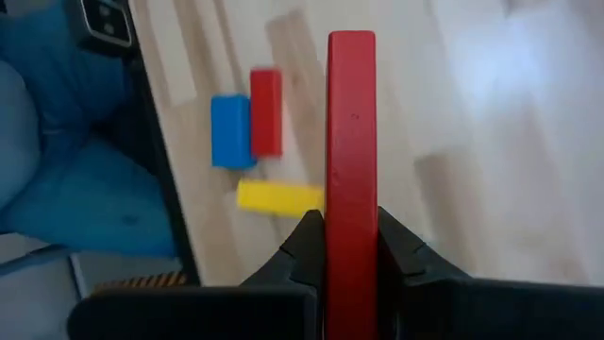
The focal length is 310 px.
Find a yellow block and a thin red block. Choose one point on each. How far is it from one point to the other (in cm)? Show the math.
Yellow block: pixel (279, 198), depth ≈ 26.5 cm
Thin red block: pixel (351, 209), depth ≈ 8.4 cm
Difference in the image plane ≈ 3.8 cm
Depth difference = 26.5 - 8.4 = 18.1 cm
Straight-line distance = √(difference in the image plane² + depth difference²) = √(3.8² + 18.1²) = 18.5 cm
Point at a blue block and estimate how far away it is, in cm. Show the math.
Pixel: (231, 130)
Edges: (230, 96), (234, 168)
Apparent span = √((234 - 230)² + (168 - 96)²) = 72 px
Physical span ≈ 6.1 cm
Distance from the camera = focal length × physical span / apparent span = 310 × 6.1 / 72 = 26.3 cm
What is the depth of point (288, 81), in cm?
27.0
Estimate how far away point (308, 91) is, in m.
0.26
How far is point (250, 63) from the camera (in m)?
0.28
